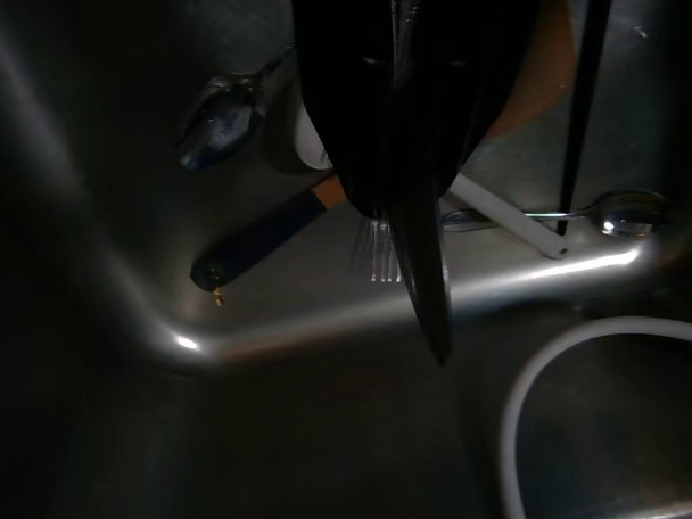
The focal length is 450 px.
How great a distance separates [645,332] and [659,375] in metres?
0.034

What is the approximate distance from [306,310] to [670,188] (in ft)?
0.966

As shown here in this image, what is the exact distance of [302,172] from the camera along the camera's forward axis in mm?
303

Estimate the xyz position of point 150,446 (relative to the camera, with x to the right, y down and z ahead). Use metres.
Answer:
(-0.124, 0.119, 0.285)

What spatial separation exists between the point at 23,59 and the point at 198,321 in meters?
0.195

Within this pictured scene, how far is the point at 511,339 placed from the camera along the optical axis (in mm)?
333

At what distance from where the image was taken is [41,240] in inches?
10.78

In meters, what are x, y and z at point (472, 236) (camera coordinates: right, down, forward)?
(0.098, -0.018, 0.348)

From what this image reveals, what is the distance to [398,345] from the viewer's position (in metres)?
0.348

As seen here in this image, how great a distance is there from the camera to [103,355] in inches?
12.06

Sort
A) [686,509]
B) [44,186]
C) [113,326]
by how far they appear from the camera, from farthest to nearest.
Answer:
[113,326]
[44,186]
[686,509]

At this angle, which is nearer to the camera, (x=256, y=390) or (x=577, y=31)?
(x=577, y=31)

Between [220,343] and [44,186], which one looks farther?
[220,343]

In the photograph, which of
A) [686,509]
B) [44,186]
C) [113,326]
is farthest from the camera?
[113,326]

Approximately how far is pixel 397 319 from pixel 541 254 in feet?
0.412

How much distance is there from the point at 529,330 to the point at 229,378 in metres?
0.230

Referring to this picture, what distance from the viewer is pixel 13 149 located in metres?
0.258

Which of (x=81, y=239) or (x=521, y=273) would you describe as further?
(x=521, y=273)

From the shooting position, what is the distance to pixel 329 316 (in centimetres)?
35.9

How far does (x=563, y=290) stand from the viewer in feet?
1.156

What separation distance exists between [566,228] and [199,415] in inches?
12.17

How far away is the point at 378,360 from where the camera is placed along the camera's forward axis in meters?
0.340

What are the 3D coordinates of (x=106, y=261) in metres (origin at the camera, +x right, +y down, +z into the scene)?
(-0.166, 0.001, 0.313)
